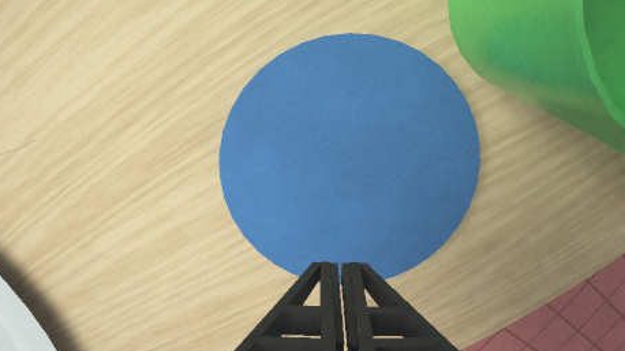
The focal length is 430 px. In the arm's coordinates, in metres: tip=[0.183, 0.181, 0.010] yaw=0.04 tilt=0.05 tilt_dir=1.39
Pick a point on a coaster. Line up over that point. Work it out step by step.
Coaster: at (350, 156)
Where the gripper would land: (327, 172)
Error right in the picture: about 0.008 m
Error up in the picture: about 0.007 m
Picture right, in the arm's axes = (cos(yaw), sin(yaw)) = (cos(0.04), sin(0.04)) = (0.999, 0.040)
Picture up, in the arm's axes = (-sin(yaw), cos(yaw)) = (-0.040, 0.999)
Move = error right * picture right + error up * picture up = 0.008 * (0.999, 0.040) + 0.007 * (-0.040, 0.999) = (0.008, 0.007) m
Target = tip + move = (0.183, 0.181) + (0.008, 0.007) = (0.191, 0.188) m
Length of the move = sqrt(0.008^2 + 0.007^2) = 0.011 m
Already lined up (within 0.02 m)? 0.011 < 0.02, so yes
